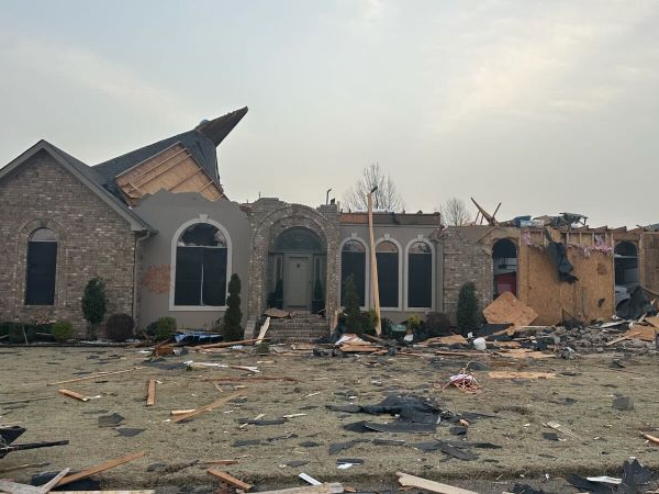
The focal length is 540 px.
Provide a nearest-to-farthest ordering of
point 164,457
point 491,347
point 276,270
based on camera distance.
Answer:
point 164,457 → point 491,347 → point 276,270

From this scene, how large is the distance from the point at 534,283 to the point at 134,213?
580 inches

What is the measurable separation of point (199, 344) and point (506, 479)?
1356cm

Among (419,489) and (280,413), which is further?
(280,413)

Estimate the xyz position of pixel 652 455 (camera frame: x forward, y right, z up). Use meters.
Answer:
(5.38, 3.34, -2.15)

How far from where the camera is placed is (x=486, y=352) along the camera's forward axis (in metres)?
14.8

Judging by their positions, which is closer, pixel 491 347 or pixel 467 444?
pixel 467 444

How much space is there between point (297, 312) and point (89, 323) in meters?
6.53

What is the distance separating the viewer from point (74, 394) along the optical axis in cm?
914

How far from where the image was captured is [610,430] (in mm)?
6470

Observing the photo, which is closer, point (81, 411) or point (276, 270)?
point (81, 411)

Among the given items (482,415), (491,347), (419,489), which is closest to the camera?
(419,489)

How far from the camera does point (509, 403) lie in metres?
8.20

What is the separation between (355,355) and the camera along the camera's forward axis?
1485 cm

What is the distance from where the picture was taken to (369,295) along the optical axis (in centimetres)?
1943

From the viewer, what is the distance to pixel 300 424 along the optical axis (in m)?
7.06

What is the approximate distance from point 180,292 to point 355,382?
33.6ft

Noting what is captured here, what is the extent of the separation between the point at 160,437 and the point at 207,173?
2066 centimetres

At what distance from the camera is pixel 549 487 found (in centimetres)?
467

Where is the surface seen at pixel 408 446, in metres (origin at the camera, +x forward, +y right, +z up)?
(5.89, 0.86, -2.18)

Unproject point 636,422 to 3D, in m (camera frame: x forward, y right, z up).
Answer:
(6.89, 4.05, -2.32)

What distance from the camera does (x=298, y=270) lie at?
1977 cm

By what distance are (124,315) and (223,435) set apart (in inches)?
480
